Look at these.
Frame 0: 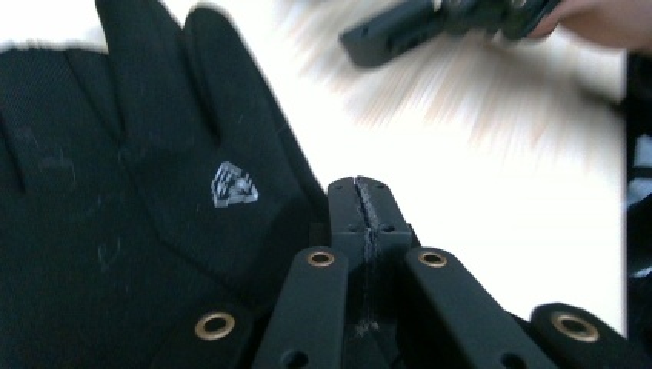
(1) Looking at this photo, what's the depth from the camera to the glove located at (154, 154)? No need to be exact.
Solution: Roughly 111 millimetres.
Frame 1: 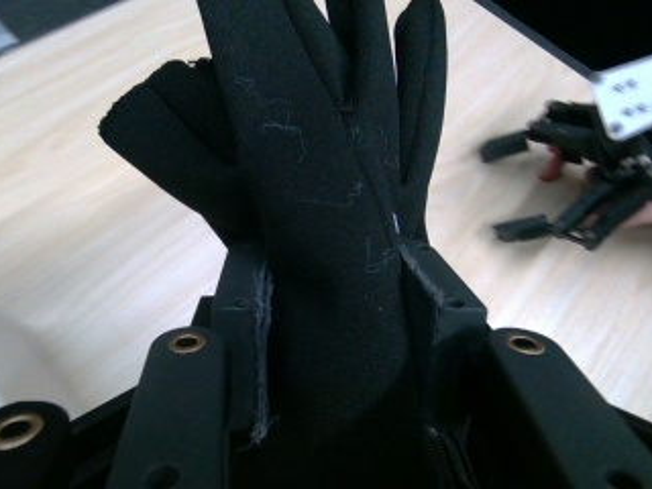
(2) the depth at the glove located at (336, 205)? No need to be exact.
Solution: Roughly 89 millimetres.
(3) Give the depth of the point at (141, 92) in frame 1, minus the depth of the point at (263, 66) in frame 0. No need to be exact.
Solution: -66 millimetres.
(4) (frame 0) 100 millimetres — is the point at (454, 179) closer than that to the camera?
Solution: No.
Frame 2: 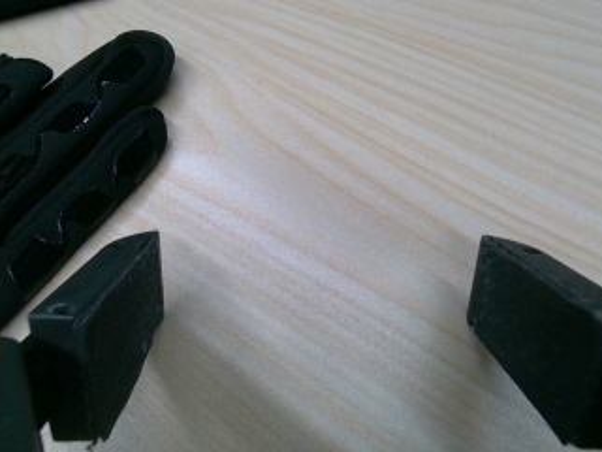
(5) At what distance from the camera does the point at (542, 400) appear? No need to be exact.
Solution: Roughly 72 millimetres.
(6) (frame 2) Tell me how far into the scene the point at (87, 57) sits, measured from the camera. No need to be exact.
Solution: Roughly 134 millimetres.
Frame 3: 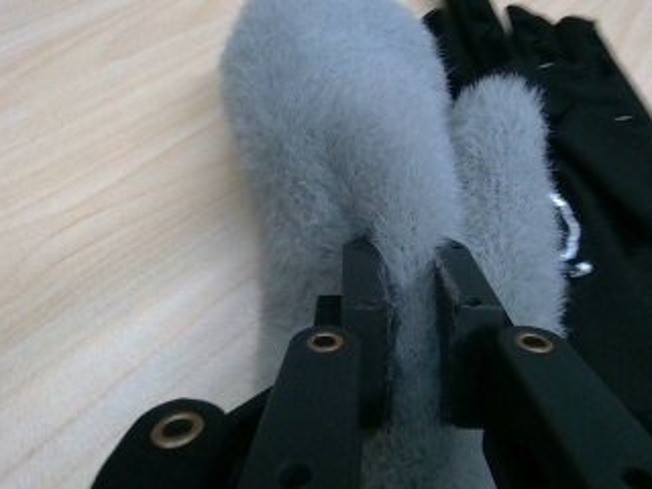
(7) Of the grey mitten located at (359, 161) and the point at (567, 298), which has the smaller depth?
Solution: The grey mitten located at (359, 161).
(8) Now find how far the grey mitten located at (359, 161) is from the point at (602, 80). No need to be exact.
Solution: Roughly 148 millimetres.
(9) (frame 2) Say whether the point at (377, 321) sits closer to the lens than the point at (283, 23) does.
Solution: Yes.
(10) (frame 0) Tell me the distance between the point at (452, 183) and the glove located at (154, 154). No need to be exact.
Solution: Roughly 136 millimetres.
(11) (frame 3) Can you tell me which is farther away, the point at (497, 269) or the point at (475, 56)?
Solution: The point at (475, 56).
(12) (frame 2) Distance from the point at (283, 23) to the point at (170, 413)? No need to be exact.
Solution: Roughly 143 millimetres.
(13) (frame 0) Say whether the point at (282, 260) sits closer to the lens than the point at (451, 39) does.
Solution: Yes.
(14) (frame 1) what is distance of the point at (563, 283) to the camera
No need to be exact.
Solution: Roughly 384 millimetres.
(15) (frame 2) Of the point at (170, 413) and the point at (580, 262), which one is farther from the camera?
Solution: The point at (580, 262).
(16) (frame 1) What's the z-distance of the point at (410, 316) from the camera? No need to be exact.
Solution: Roughly 87 millimetres.
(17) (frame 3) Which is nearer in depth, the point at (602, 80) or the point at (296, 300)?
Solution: The point at (296, 300).
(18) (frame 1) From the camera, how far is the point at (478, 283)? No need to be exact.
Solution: Roughly 366 millimetres.
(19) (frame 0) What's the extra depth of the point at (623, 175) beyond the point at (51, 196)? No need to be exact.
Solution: Roughly 132 millimetres.
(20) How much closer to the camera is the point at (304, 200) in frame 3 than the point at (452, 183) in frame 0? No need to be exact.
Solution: 56 millimetres.
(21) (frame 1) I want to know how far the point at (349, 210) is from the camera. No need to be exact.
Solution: Roughly 89 millimetres.
